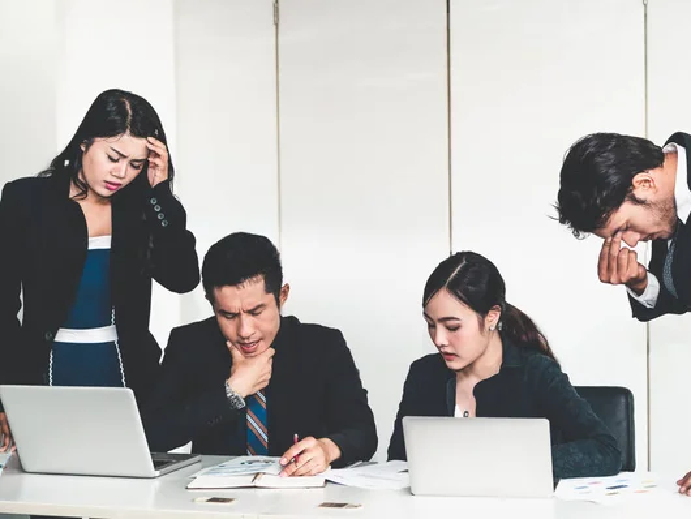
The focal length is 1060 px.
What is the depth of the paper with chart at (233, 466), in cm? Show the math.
Edges: (197, 472), (281, 469)
Physical size ~ 19.0 cm
Size in pixels = sqrt((281 - 197)**2 + (472 - 469)**2) = 84 px
Distance = focal length * physical size / size in pixels = 1060 * 19.0 / 84 = 239.8 cm
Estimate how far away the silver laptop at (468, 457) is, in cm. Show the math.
Edges: (406, 456), (552, 458)
Physical size ~ 28.4 cm
Size in pixels = sqrt((552 - 406)**2 + (458 - 456)**2) = 146 px
Distance = focal length * physical size / size in pixels = 1060 * 28.4 / 146 = 206.2 cm
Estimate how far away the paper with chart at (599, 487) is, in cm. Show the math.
Edges: (554, 495), (657, 482)
Physical size ~ 21.0 cm
Size in pixels = sqrt((657 - 554)**2 + (495 - 482)**2) = 104 px
Distance = focal length * physical size / size in pixels = 1060 * 21.0 / 104 = 214.0 cm
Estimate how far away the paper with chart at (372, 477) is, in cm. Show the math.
Edges: (324, 475), (409, 475)
Physical size ~ 18.5 cm
Size in pixels = 409 - 324 = 85 px
Distance = focal length * physical size / size in pixels = 1060 * 18.5 / 85 = 230.7 cm
